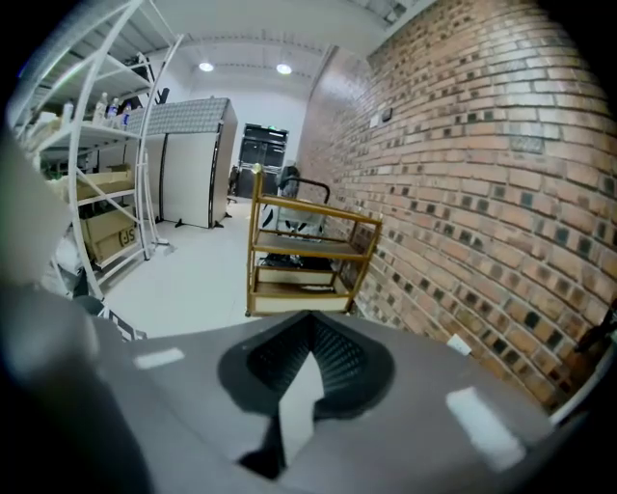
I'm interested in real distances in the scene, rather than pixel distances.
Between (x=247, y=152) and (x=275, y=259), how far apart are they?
5.206 meters

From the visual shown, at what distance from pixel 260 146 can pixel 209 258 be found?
514.3 cm

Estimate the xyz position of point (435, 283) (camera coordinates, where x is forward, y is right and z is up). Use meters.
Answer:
(0.467, 0.499, -0.164)

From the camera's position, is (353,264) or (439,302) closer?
(439,302)

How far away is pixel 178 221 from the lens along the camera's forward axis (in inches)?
67.66

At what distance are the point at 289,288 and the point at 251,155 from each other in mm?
5497

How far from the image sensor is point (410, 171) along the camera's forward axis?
2.036 feet

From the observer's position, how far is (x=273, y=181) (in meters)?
5.264

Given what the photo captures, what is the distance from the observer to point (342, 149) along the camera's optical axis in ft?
4.618

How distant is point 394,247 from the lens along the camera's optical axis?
2.310 feet

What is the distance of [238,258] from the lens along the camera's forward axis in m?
1.355

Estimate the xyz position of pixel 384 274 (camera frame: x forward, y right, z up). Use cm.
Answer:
(74.9, 40.9, -17.9)

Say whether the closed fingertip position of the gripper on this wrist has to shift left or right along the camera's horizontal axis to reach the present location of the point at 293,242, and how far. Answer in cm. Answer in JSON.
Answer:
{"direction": "left", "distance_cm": 8.8}

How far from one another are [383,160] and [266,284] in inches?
46.30

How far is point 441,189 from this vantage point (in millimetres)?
467

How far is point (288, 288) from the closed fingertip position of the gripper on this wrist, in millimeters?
1017

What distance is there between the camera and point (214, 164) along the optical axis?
157.7 cm

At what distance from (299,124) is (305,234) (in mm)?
5492

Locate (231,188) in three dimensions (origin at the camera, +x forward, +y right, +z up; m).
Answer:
(4.149, -2.494, 1.703)

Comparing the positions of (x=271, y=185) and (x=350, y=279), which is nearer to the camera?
(x=350, y=279)

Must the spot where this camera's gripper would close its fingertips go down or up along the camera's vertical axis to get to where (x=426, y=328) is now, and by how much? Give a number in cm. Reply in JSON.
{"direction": "down", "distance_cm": 30.2}

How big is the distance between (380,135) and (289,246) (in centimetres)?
98.2

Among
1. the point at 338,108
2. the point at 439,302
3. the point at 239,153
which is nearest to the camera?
the point at 439,302

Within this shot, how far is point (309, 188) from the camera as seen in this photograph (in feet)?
8.393

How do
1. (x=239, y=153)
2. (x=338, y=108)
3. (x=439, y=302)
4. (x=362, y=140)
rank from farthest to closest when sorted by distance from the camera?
(x=239, y=153) > (x=338, y=108) > (x=362, y=140) > (x=439, y=302)

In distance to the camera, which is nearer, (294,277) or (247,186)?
(294,277)

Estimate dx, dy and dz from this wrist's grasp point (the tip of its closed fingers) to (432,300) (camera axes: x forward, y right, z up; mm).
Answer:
(357, 498, -182)
